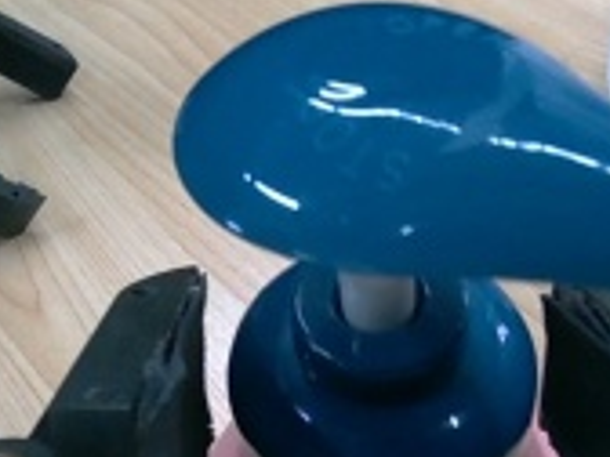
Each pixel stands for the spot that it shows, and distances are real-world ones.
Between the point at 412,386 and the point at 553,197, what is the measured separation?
1.28 inches

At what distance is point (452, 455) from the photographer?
8.3 centimetres

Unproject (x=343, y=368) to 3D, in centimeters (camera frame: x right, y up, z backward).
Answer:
(0.4, -1.5, -8.2)

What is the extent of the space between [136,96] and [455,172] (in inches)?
12.31

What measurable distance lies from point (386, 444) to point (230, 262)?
199 millimetres

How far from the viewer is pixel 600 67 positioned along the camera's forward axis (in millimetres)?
333

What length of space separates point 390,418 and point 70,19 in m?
0.366

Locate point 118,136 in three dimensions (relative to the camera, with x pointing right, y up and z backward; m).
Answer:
(-0.078, 0.038, -0.335)

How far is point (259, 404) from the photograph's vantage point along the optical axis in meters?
0.089

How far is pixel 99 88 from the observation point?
360 millimetres

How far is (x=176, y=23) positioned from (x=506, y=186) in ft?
1.162

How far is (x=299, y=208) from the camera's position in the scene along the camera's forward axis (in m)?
0.058

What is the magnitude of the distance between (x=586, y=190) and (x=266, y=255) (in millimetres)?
226

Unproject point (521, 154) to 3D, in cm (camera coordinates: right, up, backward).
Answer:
(1.6, 0.5, -5.7)

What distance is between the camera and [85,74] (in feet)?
1.211

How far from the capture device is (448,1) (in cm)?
37.7

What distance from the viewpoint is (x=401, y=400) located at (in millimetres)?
84

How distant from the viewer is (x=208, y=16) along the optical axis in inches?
15.40
